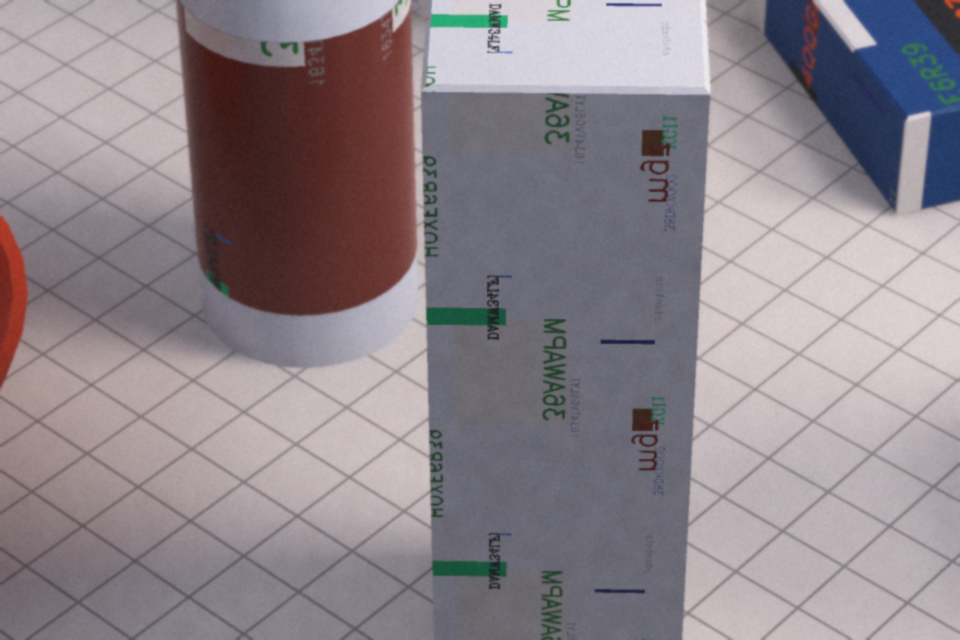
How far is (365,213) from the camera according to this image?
2.106 ft

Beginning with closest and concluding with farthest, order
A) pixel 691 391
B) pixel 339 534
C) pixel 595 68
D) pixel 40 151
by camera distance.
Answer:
pixel 595 68 < pixel 691 391 < pixel 339 534 < pixel 40 151

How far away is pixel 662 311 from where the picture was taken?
0.47 m

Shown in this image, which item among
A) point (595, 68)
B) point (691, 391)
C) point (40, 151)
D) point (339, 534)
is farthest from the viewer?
point (40, 151)

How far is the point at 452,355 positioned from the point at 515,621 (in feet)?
0.20

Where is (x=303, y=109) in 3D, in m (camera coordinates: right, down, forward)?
(-0.036, -0.043, 0.619)

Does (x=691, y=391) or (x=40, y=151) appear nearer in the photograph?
(x=691, y=391)

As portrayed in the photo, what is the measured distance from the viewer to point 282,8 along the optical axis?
0.60 meters

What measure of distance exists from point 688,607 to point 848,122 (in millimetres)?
159

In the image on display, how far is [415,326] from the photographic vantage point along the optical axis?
67.4 cm

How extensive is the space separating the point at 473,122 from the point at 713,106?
0.30m

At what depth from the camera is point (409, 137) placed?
0.65 m

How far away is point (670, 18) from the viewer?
452mm

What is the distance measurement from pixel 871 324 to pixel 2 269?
0.629 ft

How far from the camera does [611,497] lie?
0.49 m

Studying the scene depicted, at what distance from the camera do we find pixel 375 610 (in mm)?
607

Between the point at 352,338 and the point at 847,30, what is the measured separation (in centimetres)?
14.4

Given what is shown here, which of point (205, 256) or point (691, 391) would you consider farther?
point (205, 256)

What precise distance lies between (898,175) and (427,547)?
0.504 ft

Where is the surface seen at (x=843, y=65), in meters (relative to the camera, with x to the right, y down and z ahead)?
(0.086, -0.060, 0.714)

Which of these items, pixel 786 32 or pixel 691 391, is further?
pixel 786 32

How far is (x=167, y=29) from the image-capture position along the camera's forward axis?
76.4 centimetres

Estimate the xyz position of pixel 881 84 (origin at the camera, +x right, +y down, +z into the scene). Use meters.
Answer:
(0.092, -0.054, 0.696)
